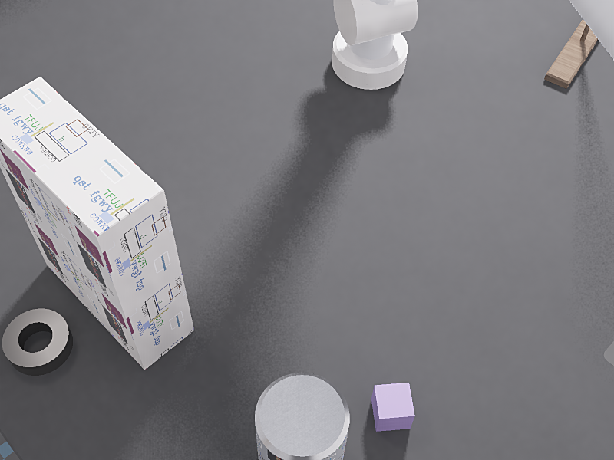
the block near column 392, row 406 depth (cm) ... 69.9
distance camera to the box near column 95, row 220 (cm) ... 56.7
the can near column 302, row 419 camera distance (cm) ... 60.9
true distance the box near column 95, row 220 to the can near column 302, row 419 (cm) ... 21.7
